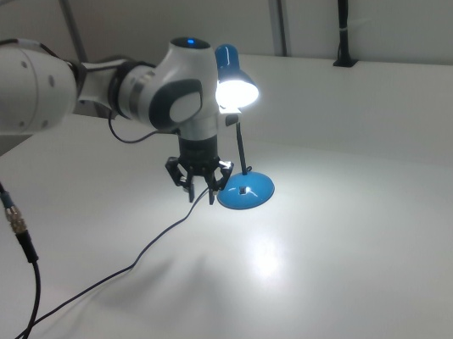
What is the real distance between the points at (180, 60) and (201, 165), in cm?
24.6
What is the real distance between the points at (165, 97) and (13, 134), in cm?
24.3
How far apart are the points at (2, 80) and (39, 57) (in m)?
0.067
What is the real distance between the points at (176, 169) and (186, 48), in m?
0.282
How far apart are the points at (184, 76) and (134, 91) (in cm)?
8.5
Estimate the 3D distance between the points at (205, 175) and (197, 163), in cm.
2.8
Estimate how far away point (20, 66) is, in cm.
61.0
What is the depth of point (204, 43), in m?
0.877
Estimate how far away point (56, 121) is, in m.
0.659
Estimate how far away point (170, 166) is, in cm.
103.4
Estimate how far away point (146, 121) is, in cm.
84.1
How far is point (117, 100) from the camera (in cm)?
85.6
